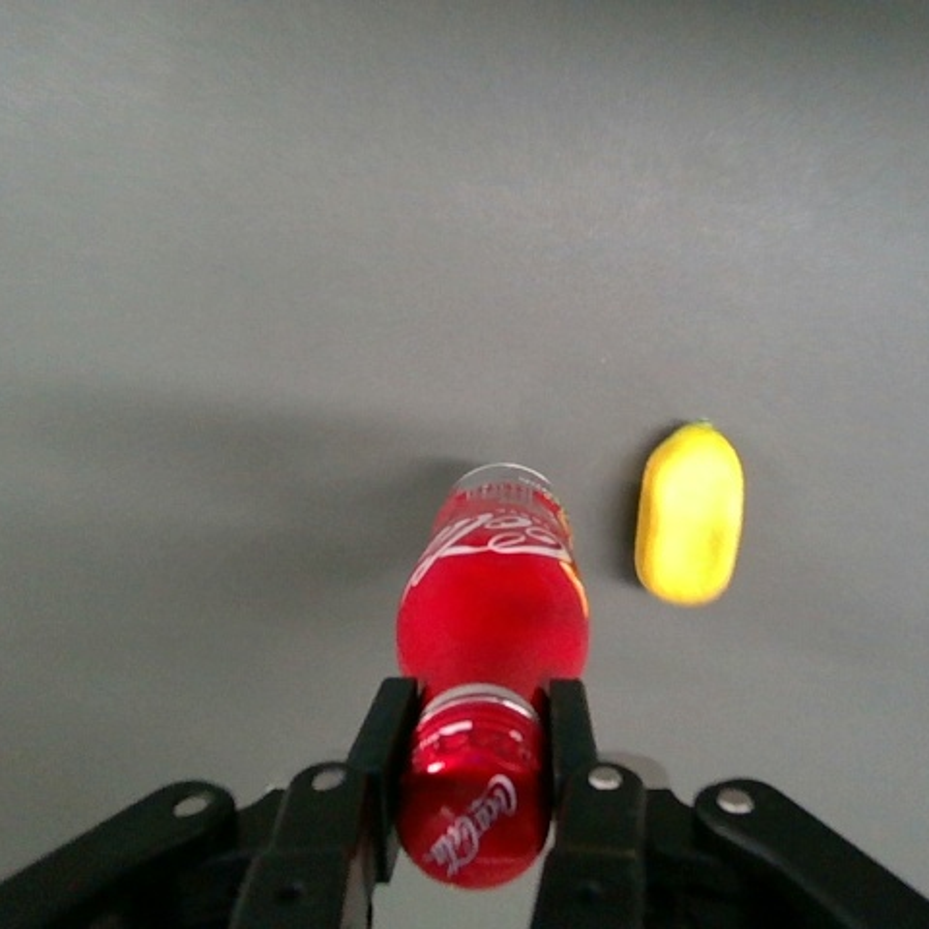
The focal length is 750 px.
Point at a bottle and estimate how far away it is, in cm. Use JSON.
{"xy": [492, 624], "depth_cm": 16.5}
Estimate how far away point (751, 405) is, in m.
0.369
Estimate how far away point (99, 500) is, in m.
0.379
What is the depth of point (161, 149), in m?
0.341
